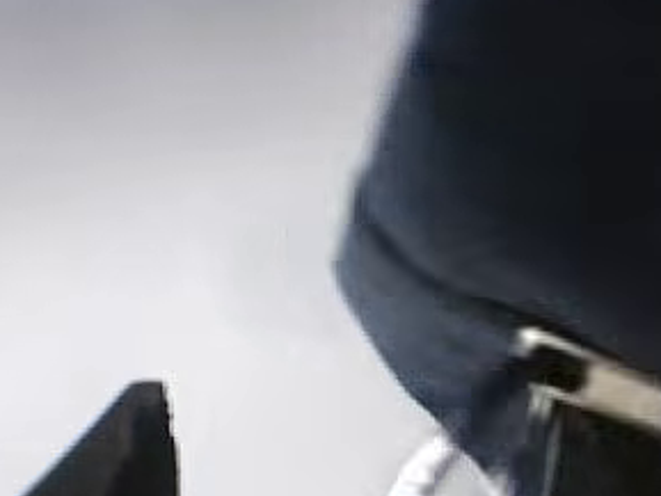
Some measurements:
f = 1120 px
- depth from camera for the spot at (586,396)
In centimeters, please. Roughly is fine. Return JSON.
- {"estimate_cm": 11}
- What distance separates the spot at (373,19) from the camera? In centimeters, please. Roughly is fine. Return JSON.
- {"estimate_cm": 23}
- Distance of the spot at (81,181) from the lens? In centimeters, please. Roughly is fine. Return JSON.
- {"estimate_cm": 22}
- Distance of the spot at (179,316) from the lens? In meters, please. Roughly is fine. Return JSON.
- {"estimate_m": 0.21}
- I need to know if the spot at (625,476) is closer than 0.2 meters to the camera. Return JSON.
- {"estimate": true}
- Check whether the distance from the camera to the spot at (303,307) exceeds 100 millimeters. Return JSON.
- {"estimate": true}
